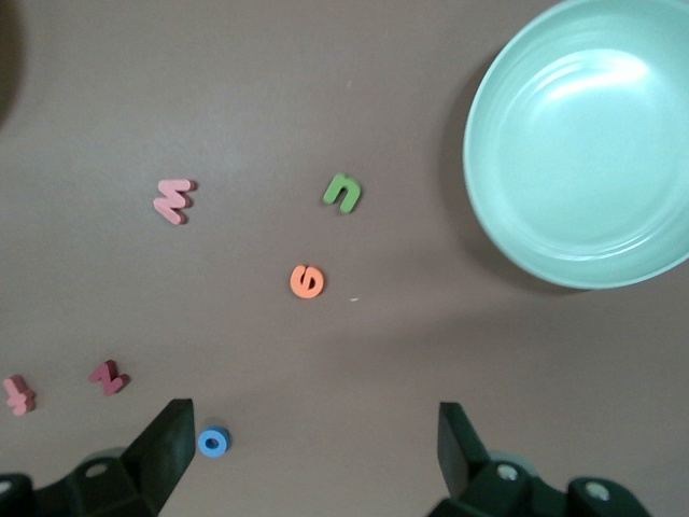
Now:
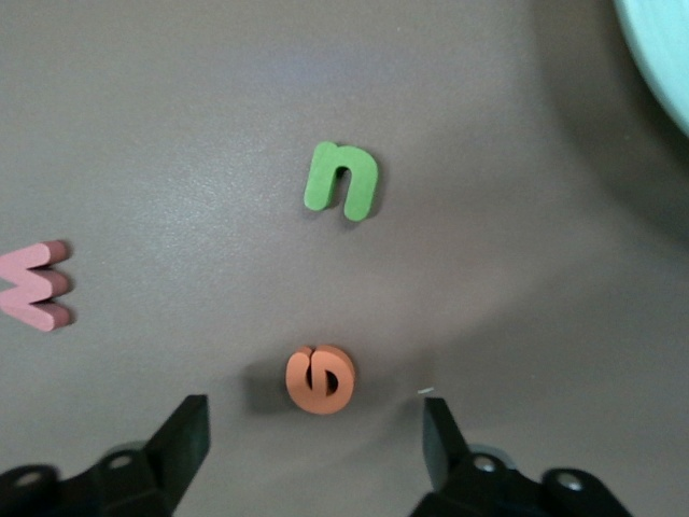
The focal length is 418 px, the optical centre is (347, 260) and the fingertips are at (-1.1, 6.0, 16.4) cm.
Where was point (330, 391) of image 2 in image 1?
[310, 287]
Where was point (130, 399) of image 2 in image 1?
[205, 269]
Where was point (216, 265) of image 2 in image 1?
[270, 214]
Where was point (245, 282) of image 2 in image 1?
[283, 226]
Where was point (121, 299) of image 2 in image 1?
[216, 218]
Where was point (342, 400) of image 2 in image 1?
[315, 292]
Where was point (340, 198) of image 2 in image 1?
[339, 200]
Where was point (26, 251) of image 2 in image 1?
[178, 181]
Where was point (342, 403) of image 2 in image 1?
[315, 294]
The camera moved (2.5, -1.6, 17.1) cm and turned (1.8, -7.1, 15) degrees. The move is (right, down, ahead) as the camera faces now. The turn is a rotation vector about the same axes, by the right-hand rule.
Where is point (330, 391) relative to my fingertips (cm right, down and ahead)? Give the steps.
Match in image 1: (310, 287)
Lens distortion: small
Without the rotation = (310, 287) rotated by (-1.8, 7.1, -15) degrees = (371, 302)
Shift in y = 302 − 391 = -89 px
Pixels from centre = 302 − 260 = 42 px
Depth = (focal length × move down − pixels from centre × move ahead) ÷ shift = (418 × (-1.6) − 42 × 17.1) ÷ (-89) = (-668.8 − 718.2) ÷ (-89) = -1387 ÷ (-89) = 15.6 cm
Right of the camera = (x − centre x) × depth ÷ focal length = (330 − 347) × 15.6 ÷ 418 = -0.6 cm
Down from the camera = (y − centre y) × depth ÷ focal length = (391 − 260) × 15.6 ÷ 418 = 4.9 cm
From the fingertips = (right, down, depth) − fingertips = (-0.6, 4.9, 15.6) − (-1.1, 6.0, 16.4) = (0.5, -1.1, -0.8) cm
Between the fingers? maybe
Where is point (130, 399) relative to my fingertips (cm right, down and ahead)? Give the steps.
Match in image 1: (205, 269)
Lens distortion: small
Without the rotation = (205, 269) rotated by (-1.8, 7.1, -15) degrees = (268, 310)
Shift in x = 268 − 130 = 138 px
Pixels from centre = 268 − 347 = -79 px
Depth = (focal length × move right − pixels from centre × move ahead) ÷ shift = (418 × 2.5 − (-79) × 17.1) ÷ 138 = (1045 − (-1350.9)) ÷ 138 = 2395.9 ÷ 138 = 17.4 cm
Right of the camera = (x − centre x) × depth ÷ focal length = (130 − 347) × 17.4 ÷ 418 = -9.0 cm
Down from the camera = (y − centre y) × depth ÷ focal length = (399 − 260) × 17.4 ÷ 418 = 5.8 cm
From the fingertips = (right, down, depth) − fingertips = (-9.0, 5.8, 17.4) − (-1.1, 6.0, 16.4) = (-7.9, -0.2, 1.0) cm
Between the fingers? no
